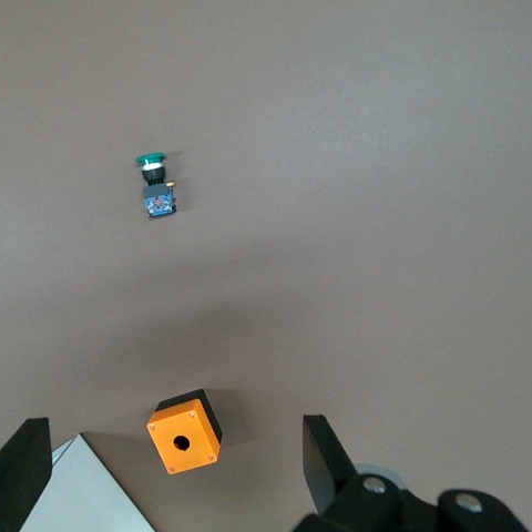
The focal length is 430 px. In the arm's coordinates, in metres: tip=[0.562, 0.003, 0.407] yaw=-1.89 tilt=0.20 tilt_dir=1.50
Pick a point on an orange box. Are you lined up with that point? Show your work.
Orange box: pixel (184, 429)
Going straight down, the gripper lands at: (255, 261)
Error right in the picture ≈ -0.086 m
Error up in the picture ≈ -0.214 m
Picture right, in the arm's axes = (cos(yaw), sin(yaw)) = (cos(-1.89), sin(-1.89)) = (-0.314, -0.949)
Picture up, in the arm's axes = (-sin(yaw), cos(yaw)) = (0.949, -0.314)
Move = error right × picture right + error up × picture up = -0.086 × (-0.314, -0.949) + (-0.214) × (0.949, -0.314) = (-0.176, 0.149) m
New position = tip + move = (0.562, 0.003) + (-0.176, 0.149) = (0.386, 0.152) m
Distance to move = √((-0.176)² + 0.149²) = 0.231 m
Lined up (within 0.02 m)? 0.231 ≥ 0.02, so no
